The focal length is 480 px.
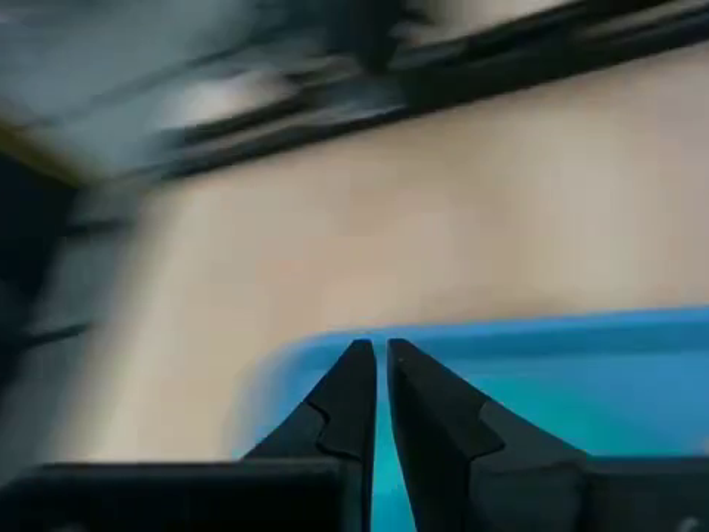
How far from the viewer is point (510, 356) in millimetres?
330

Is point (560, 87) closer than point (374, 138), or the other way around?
point (560, 87)

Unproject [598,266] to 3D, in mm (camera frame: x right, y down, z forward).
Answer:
(166, 1, 334)

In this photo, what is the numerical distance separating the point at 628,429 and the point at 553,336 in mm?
66

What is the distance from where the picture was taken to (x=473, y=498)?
59 millimetres

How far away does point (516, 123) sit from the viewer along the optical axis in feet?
1.394

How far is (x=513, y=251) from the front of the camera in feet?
1.208

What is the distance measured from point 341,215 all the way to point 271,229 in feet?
0.280

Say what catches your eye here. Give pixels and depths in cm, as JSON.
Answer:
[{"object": "tray", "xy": [681, 333], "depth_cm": 28.3}]

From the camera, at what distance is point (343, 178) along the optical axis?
492 millimetres

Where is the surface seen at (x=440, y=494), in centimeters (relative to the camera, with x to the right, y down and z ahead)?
(1.3, 3.4, 7.1)

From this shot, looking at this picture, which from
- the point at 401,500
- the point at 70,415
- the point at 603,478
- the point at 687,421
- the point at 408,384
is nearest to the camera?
the point at 603,478

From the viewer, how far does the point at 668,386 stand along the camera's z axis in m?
0.282

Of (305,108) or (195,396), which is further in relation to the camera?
(305,108)

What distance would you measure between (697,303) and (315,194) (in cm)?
33.6

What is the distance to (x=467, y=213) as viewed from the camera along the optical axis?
40.4 cm

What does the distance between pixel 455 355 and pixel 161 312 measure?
13.42 inches

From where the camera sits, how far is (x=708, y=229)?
314 mm
